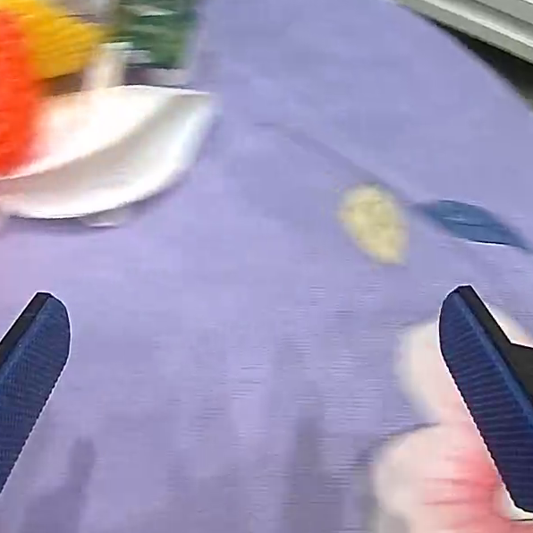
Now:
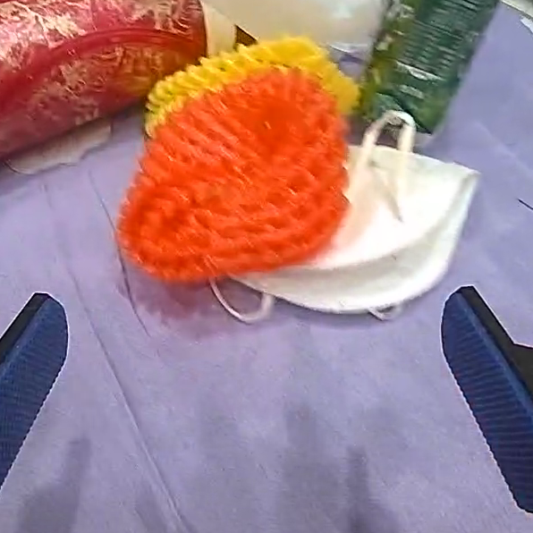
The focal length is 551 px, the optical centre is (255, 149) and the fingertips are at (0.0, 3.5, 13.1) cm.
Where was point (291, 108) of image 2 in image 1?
out of view
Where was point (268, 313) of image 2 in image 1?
[2, 226]
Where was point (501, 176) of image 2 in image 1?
[254, 103]
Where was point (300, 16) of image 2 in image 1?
out of view
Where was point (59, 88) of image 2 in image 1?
out of view
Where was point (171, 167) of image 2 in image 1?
out of view
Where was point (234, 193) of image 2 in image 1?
out of view
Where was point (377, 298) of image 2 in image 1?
[93, 205]
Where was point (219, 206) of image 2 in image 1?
out of view
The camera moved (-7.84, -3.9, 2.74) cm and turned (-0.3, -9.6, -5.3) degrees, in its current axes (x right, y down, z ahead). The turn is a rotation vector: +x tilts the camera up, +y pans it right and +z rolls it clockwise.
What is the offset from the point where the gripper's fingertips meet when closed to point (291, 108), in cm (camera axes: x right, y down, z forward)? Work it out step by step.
Match in image 1: out of view, so can't triangulate
Estimated depth ~ 19.0 cm
Right of the camera = (x - centre x) * depth / focal length = (291 - 255) * 19.0 / 551 = 1.2 cm
Down from the camera = (y - centre y) * depth / focal length = (108 - 149) * 19.0 / 551 = -1.4 cm
Offset = (right, down, depth) - fingertips = (1.2, -1.4, 19.0) - (0.0, 3.5, 13.1) = (1.2, -4.9, 5.9) cm
Would the fingertips close on that exact spot? no
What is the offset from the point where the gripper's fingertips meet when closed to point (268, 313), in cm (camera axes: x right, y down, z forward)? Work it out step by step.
Match in image 1: (2, 226)
Lens distortion: too large to triangulate
Estimated depth ~ 20.6 cm
Right of the camera ~ 0.5 cm
Down from the camera ~ 6.4 cm
Offset = (right, down, depth) - fingertips = (0.5, 6.4, 20.6) - (0.0, 3.5, 13.1) = (0.5, 2.9, 7.5) cm
Would the fingertips close on that exact spot? no
